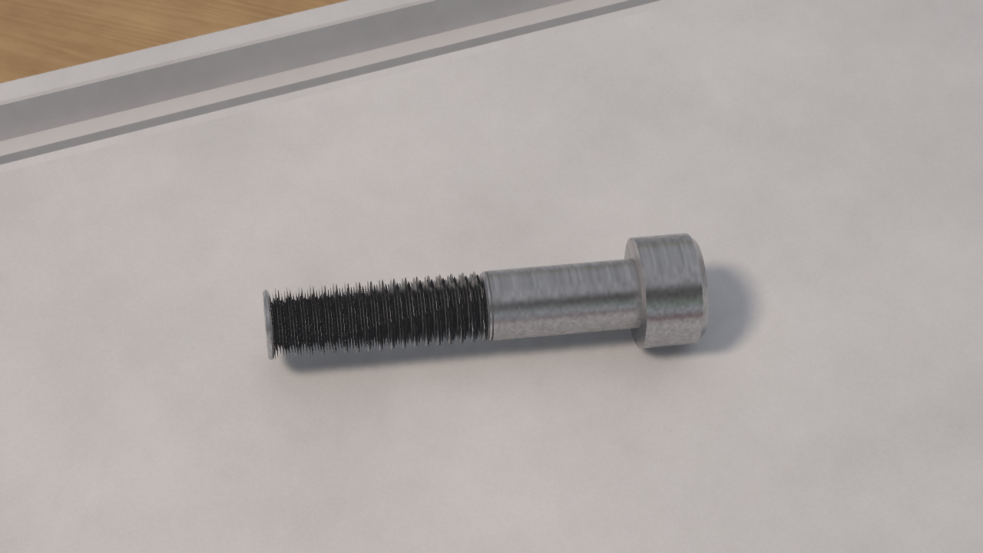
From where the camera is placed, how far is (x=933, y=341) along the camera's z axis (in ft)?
2.010

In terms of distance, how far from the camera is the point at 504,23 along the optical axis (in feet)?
2.980

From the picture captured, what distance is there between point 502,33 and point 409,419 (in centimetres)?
34.9

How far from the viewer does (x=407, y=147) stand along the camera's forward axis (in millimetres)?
657

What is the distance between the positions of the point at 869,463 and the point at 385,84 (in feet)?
0.649

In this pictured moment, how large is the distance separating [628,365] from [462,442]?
0.177 ft

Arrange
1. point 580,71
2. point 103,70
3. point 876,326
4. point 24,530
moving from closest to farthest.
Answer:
point 24,530 < point 876,326 < point 580,71 < point 103,70

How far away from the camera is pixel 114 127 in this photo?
859 mm

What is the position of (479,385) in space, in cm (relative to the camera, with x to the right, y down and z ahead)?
(-0.3, 3.0, 59.6)

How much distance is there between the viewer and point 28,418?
0.583m

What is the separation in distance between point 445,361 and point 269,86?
0.998 feet

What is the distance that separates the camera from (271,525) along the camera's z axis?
22.16 inches

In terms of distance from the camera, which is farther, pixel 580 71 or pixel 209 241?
pixel 580 71

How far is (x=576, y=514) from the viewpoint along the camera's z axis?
56.9cm

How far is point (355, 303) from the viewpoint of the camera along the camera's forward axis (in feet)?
1.923

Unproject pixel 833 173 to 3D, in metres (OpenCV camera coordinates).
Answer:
(0.104, -0.031, 0.656)

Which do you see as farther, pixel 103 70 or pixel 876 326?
pixel 103 70
